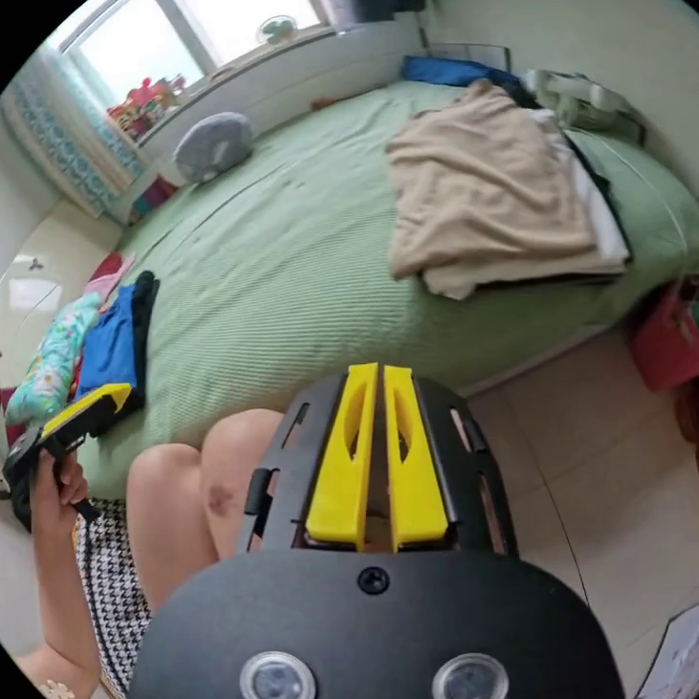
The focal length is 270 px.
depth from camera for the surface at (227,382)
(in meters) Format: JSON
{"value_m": 0.37}
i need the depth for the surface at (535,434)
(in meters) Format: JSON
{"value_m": 0.56}
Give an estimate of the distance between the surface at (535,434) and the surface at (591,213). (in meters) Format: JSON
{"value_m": 0.56}
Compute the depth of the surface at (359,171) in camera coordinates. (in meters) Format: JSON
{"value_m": 0.49}
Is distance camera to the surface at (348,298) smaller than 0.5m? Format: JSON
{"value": true}
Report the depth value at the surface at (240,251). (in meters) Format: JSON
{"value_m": 0.52}
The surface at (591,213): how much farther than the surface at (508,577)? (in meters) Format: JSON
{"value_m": 0.17}
